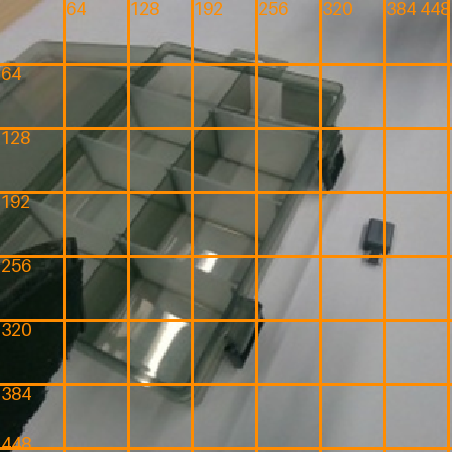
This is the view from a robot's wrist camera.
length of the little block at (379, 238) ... 0.025 meters
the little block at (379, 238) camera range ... 0.227 meters
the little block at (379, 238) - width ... 0.016 meters
